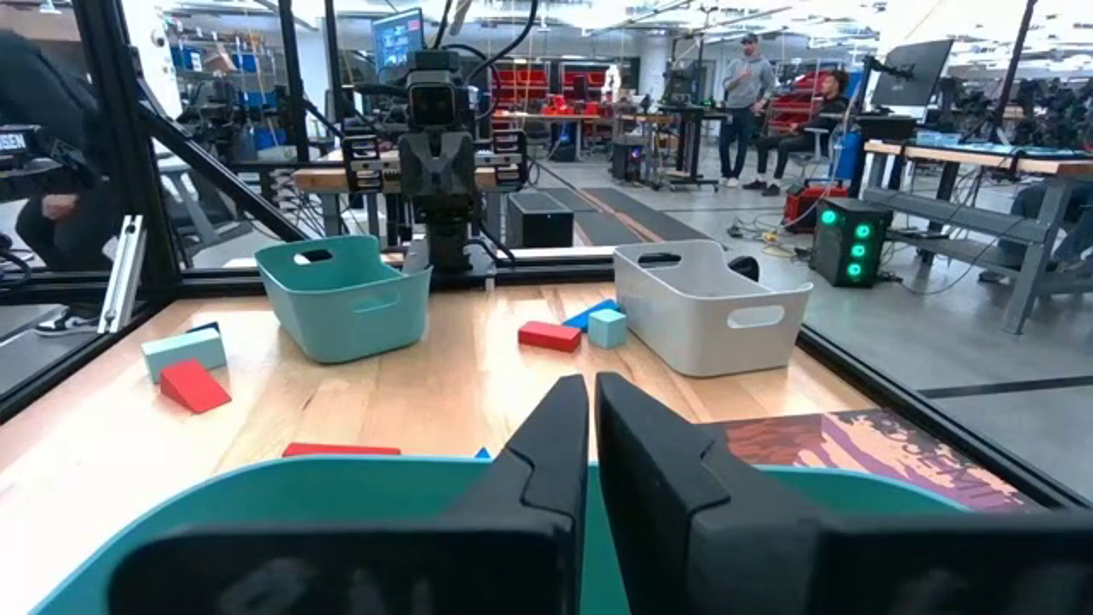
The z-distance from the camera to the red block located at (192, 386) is 47cm.
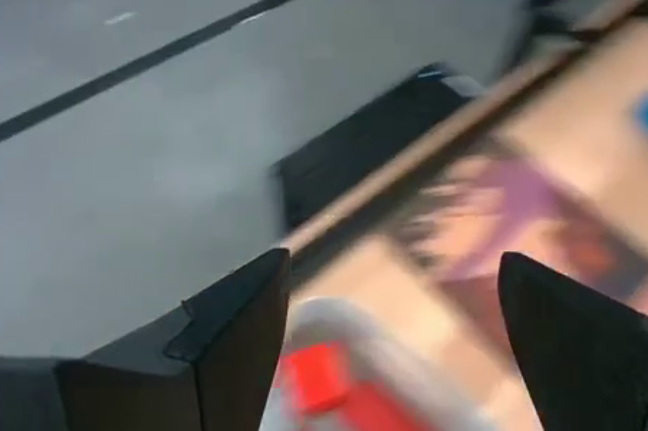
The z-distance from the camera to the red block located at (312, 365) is 27cm.
